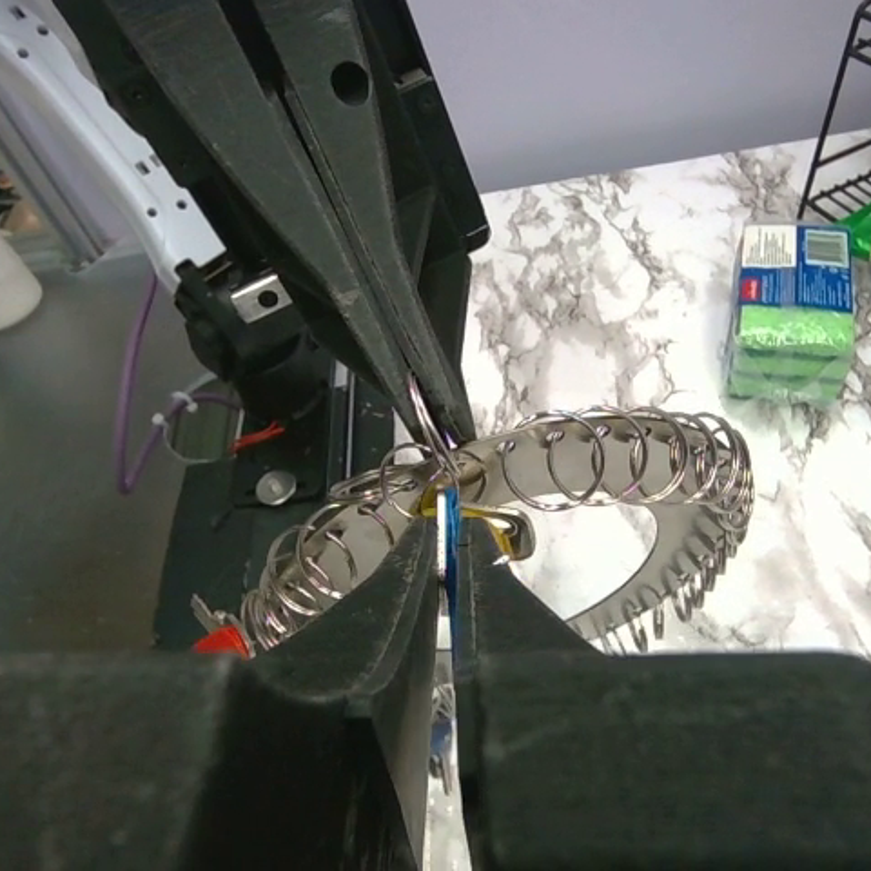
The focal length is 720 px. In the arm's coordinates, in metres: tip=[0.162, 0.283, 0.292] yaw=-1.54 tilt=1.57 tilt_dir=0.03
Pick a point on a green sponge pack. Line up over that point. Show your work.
Green sponge pack: pixel (790, 340)
Going straight down, the gripper lands at: (532, 826)
Offset right in the image ≈ 0.186 m
Offset up in the image ≈ 0.263 m
Image right, in the arm's axes = (cos(yaw), sin(yaw)) = (cos(-1.54), sin(-1.54)) = (0.031, -1.000)
Image up, in the arm's axes = (-sin(yaw), cos(yaw)) = (1.000, 0.031)
Move = offset right × image right + offset up × image up = 0.186 × (0.031, -1.000) + 0.263 × (1.000, 0.031) = (0.269, -0.178) m
New position = tip + move = (0.162, 0.283) + (0.269, -0.178) = (0.431, 0.105) m
Distance to move = √(0.269² + (-0.178)²) = 0.323 m
Lined up to begin with (within 0.02 m)? 0.323 ≥ 0.02, so no
